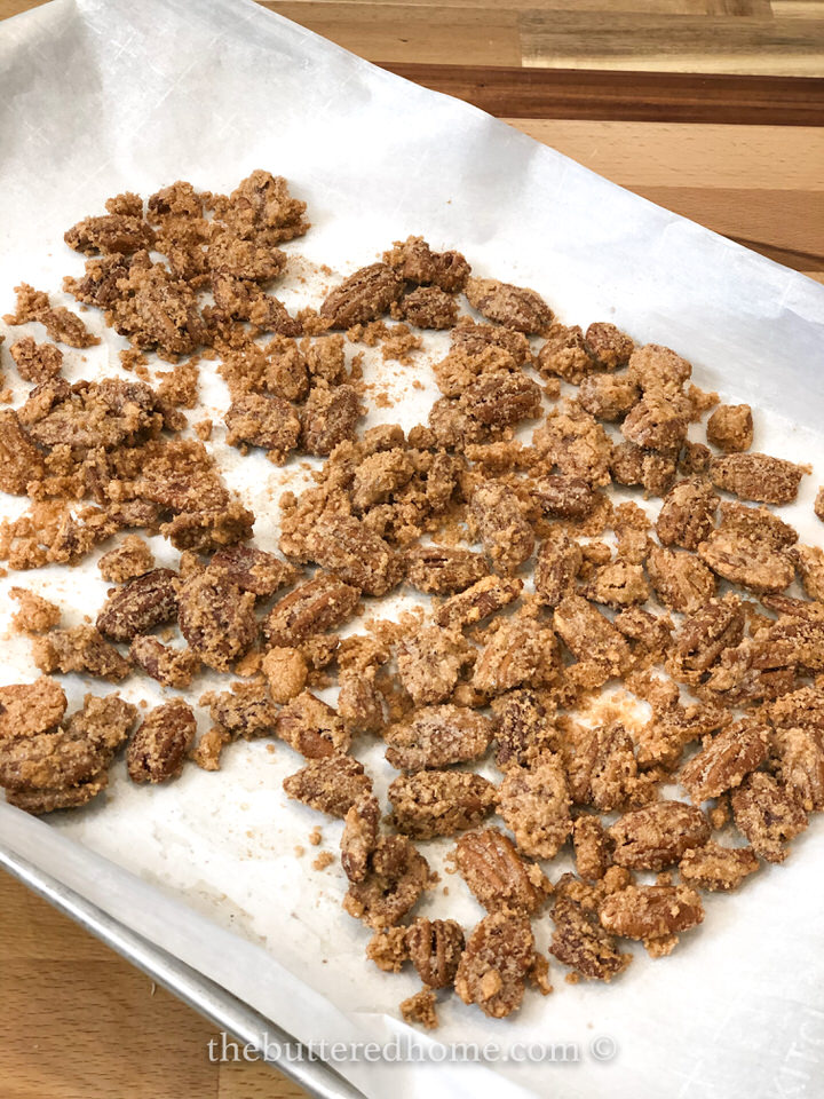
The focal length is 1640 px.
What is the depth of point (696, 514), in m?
0.580
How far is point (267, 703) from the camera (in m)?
0.529
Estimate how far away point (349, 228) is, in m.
0.671
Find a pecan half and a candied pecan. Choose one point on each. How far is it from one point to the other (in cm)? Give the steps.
Pecan half: at (657, 835), depth ~ 50.5 cm
Candied pecan: at (440, 801), depth ~ 50.8 cm
Offset across the image ~ 6.8 cm
Depth offset = 50.8 - 50.5 = 0.3 cm
Total distance = sqrt(offset across the image**2 + depth offset**2) = sqrt(6.8**2 + 0.3**2) = 6.8 cm
